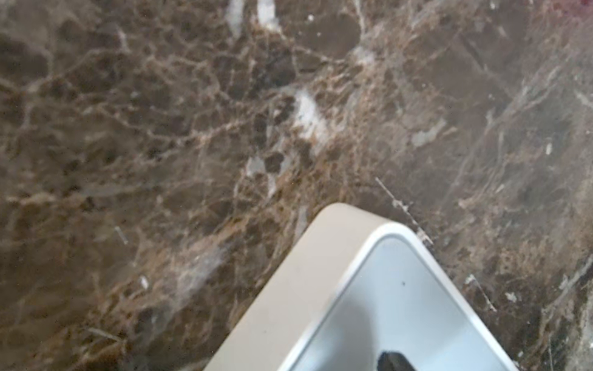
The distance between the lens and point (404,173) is 13.4 cm.
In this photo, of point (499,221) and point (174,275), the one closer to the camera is point (174,275).
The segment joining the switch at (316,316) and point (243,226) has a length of 2.8 cm.
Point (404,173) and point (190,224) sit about 7.0 cm from each other.
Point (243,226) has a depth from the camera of 10.7 cm.
